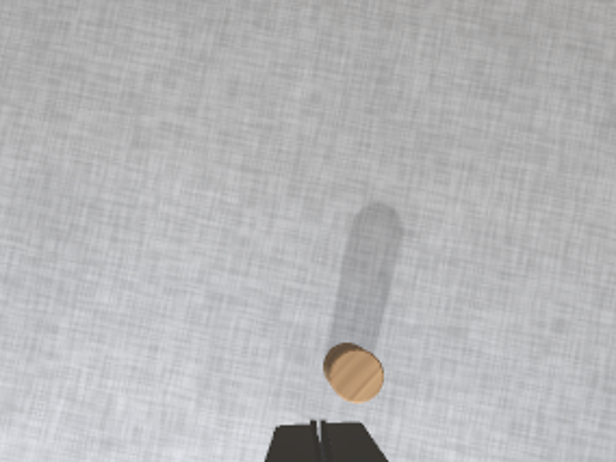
- Report the depth value at the cylinder at pixel 352,371.
- Roughly 321mm.
- Report the depth value at the spot at pixel 29,124.
- Roughly 362mm.
- Report the depth value at the spot at pixel 447,100.
- Roughly 376mm.
- Report the depth value at the spot at pixel 437,133.
- Roughly 374mm.
- Report the depth value at the spot at pixel 157,380.
- Roughly 355mm.
- Report the depth value at the spot at pixel 582,398.
- Roughly 367mm.
- Looking at this photo, what's the depth of the spot at pixel 211,456?
- Roughly 354mm.
